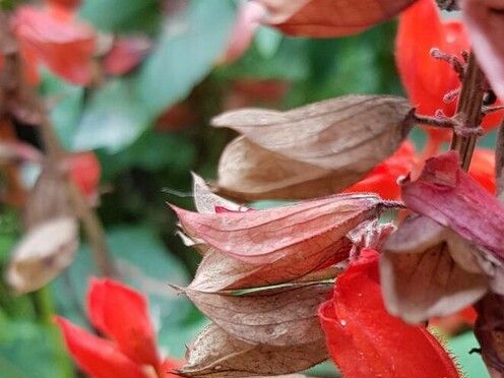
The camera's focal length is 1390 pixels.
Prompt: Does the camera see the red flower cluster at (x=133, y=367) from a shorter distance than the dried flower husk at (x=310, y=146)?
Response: Nope

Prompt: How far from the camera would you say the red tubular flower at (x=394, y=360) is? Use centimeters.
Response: The red tubular flower at (x=394, y=360) sits 12.8 centimeters from the camera.

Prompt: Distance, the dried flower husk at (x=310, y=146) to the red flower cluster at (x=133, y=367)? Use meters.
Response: The distance from the dried flower husk at (x=310, y=146) to the red flower cluster at (x=133, y=367) is 0.058 meters.

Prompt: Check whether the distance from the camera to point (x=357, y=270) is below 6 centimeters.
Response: Nope

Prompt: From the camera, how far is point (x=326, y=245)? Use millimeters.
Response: The estimated depth of point (x=326, y=245) from the camera is 134 millimeters.

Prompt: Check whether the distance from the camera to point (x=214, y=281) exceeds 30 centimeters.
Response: Nope

